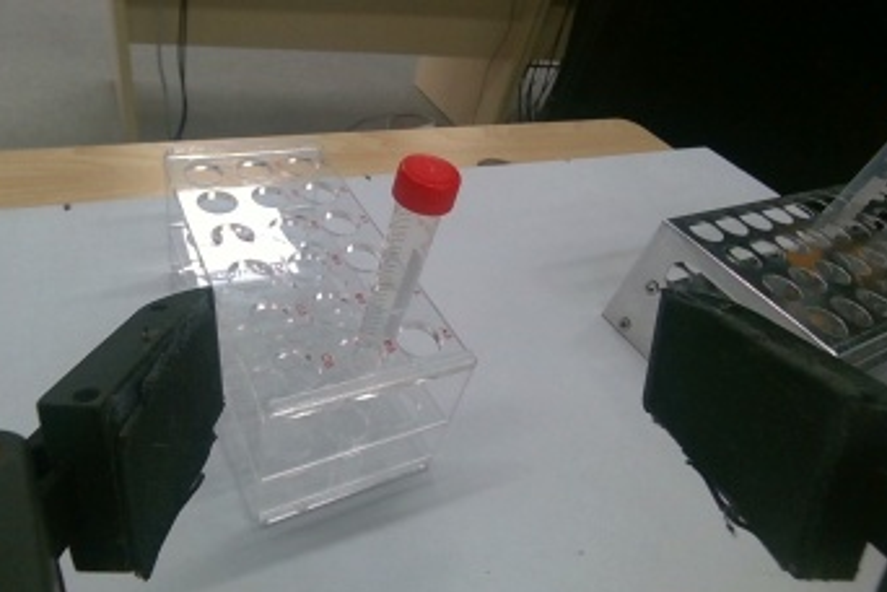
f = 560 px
| the red cap width (real) | 0.02 m. |
